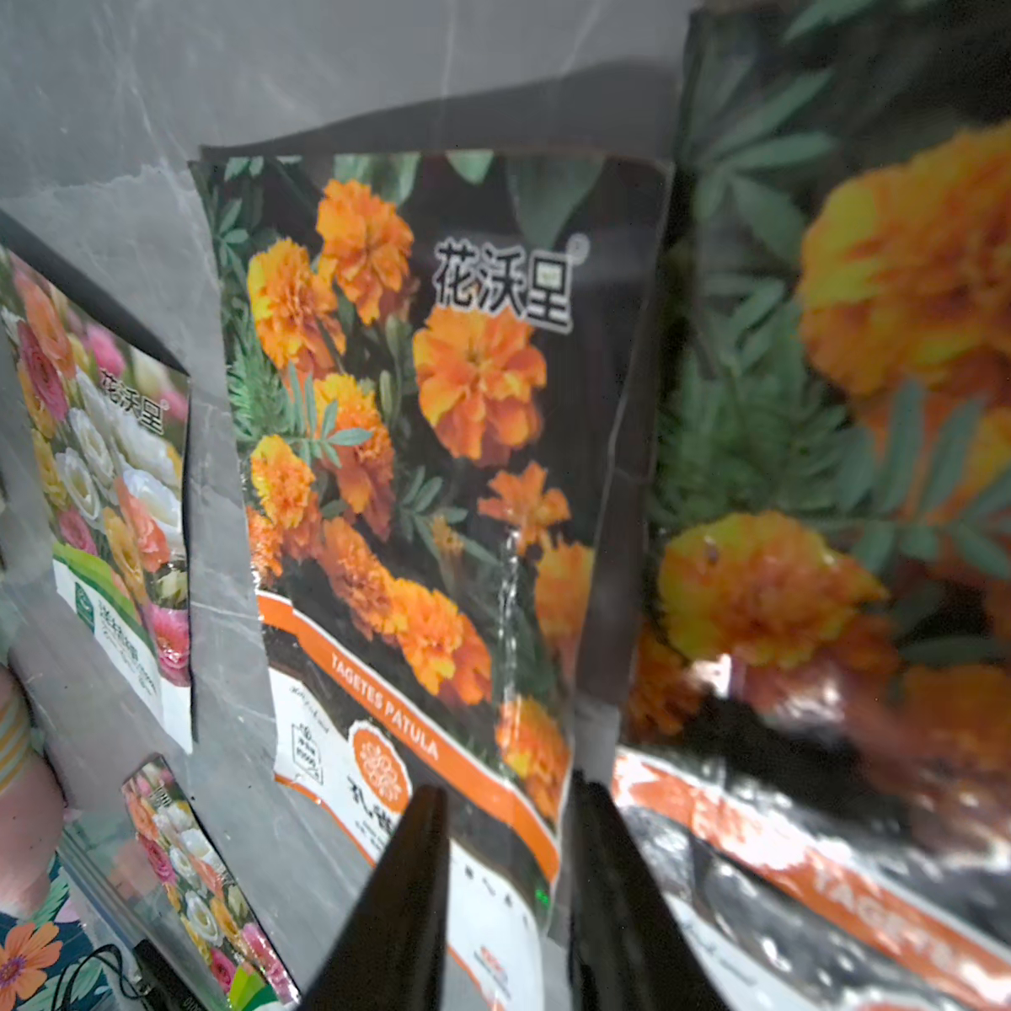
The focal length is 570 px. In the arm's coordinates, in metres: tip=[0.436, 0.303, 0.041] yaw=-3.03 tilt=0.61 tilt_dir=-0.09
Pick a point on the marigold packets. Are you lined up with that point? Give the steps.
Marigold packets: at (409, 457)
Where the gripper would land if lowered vertically: (552, 767)
Offset right in the image ≈ -0.034 m
Offset up in the image ≈ 0.050 m
Image right, in the arm's axes = (cos(yaw), sin(yaw)) = (cos(-3.03), sin(-3.03)) = (-0.994, -0.111)
Image up, in the arm's axes = (-sin(yaw), cos(yaw)) = (0.111, -0.994)
Move = offset right × image right + offset up × image up = -0.034 × (-0.994, -0.111) + 0.050 × (0.111, -0.994) = (0.039, -0.046) m
Target = tip + move = (0.436, 0.303) + (0.039, -0.046) = (0.475, 0.257) m
Length of the move = √(0.039² + (-0.046)²) = 0.060 m
Lined up (within 0.02 m)? 0.060 ≥ 0.02, so no
